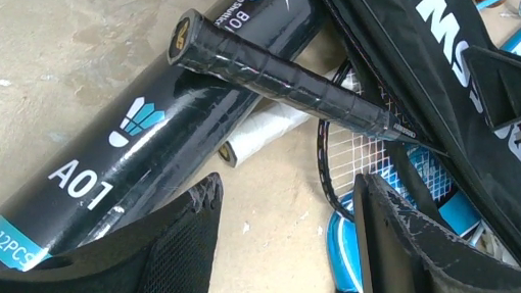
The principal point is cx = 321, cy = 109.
- What is the vector from the point where the gripper's fingertips close together to the black racket handle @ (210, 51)? Camera axes: x right, y down, z forward. Unit: m.
= (-0.047, -0.054, 0.072)
- If the gripper had to move its fingertip point to the long black tube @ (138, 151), what x, y, z displacement in m along the camera axes (x right, y down, z forward) would that be?
= (-0.087, -0.003, 0.079)
